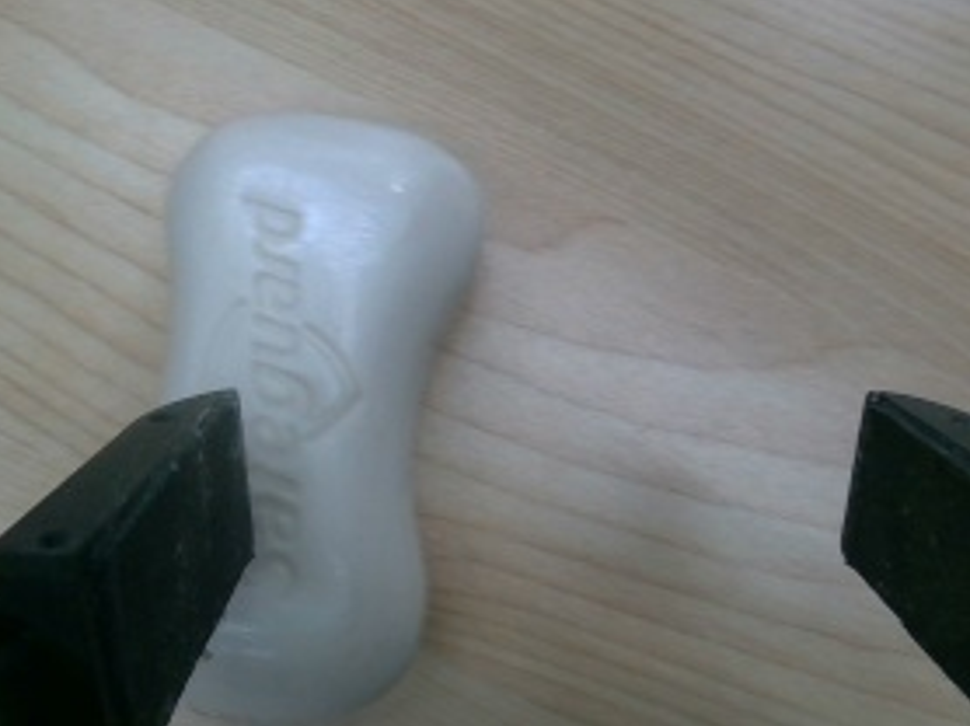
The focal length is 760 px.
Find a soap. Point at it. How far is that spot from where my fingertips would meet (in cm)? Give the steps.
Where the fingertips would meet: pixel (547, 434), depth ≈ 11.2 cm
Soap: pixel (319, 375), depth ≈ 10.7 cm
Forward = object depth − fingertip depth = 10.7 − 11.2 = -0.5 cm
Right of the fingertips ≈ -3.3 cm
Down from the fingertips ≈ -0.9 cm
Distance = √(forward² + right² + down²) = √((-0.5)² + (-3.3)² + (-0.9)²) = 3.5 cm
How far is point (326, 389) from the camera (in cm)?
10.7
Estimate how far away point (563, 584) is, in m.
0.132
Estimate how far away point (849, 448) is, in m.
0.137
